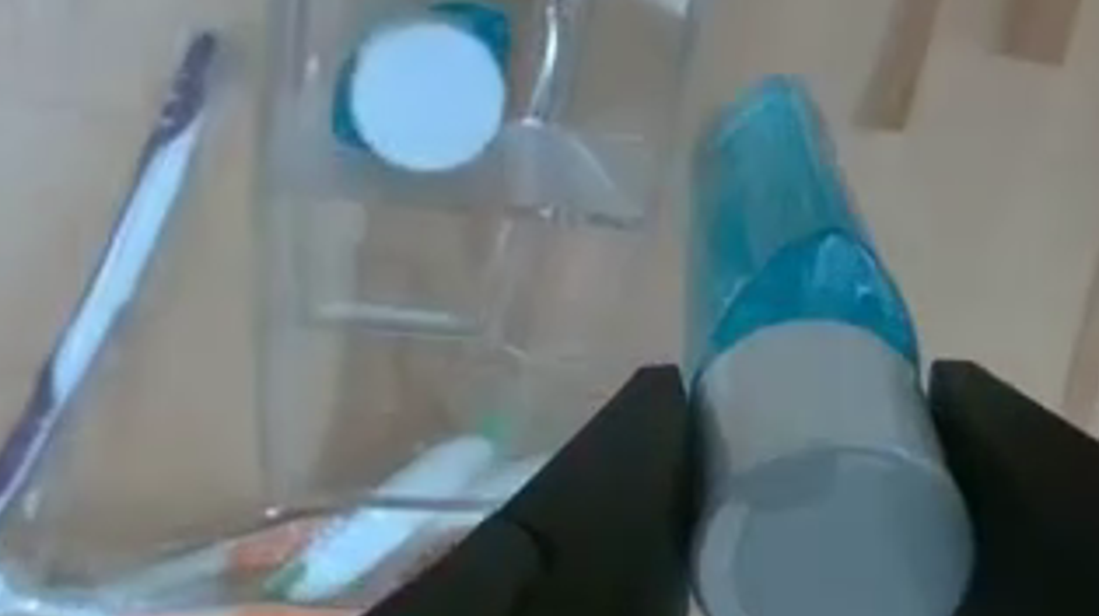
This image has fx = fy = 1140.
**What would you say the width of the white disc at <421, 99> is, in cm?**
2.2 cm.

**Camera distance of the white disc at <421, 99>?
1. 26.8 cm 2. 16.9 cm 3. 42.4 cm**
2

